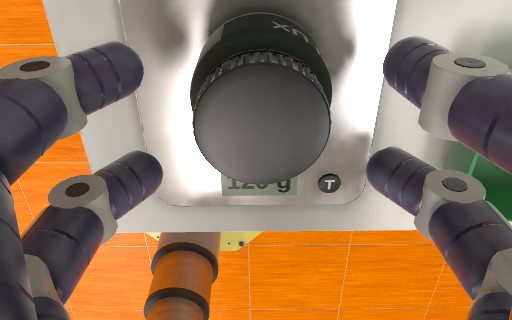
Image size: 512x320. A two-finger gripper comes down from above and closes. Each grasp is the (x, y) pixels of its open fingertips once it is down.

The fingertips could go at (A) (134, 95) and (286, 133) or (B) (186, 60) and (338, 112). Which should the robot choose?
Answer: B

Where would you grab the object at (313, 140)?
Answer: [[182, 99], [343, 92]]

